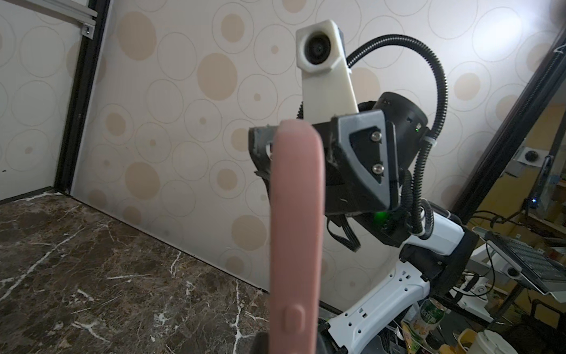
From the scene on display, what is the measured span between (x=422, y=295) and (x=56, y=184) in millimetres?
964

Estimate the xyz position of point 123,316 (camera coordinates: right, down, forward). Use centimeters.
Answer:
(-29.9, 24.5, 50.0)

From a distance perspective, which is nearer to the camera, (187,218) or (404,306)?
(404,306)

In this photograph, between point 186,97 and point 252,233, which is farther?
point 252,233

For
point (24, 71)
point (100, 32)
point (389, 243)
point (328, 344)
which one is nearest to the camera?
point (389, 243)

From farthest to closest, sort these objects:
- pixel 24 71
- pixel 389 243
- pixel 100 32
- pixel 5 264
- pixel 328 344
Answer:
pixel 100 32 → pixel 24 71 → pixel 5 264 → pixel 328 344 → pixel 389 243

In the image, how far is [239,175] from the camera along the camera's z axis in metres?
0.754

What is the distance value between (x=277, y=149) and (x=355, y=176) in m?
0.103

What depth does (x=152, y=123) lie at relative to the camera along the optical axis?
0.750 metres

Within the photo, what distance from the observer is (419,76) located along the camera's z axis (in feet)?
2.145

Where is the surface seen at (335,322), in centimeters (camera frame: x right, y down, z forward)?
(9.1, 23.9, 46.3)

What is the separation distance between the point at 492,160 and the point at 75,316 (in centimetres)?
92.2

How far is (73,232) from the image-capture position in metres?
0.631

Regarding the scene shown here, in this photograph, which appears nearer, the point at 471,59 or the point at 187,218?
the point at 471,59

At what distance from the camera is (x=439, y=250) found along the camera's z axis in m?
0.447

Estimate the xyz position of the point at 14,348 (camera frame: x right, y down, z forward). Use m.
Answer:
(-0.391, 0.234, 0.387)

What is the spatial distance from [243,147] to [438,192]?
0.525 meters

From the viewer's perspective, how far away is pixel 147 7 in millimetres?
692

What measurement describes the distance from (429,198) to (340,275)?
1.042 ft

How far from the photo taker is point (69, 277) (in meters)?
0.524

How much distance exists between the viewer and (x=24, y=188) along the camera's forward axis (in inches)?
27.66

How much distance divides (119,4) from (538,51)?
991mm

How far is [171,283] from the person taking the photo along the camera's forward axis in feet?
2.033
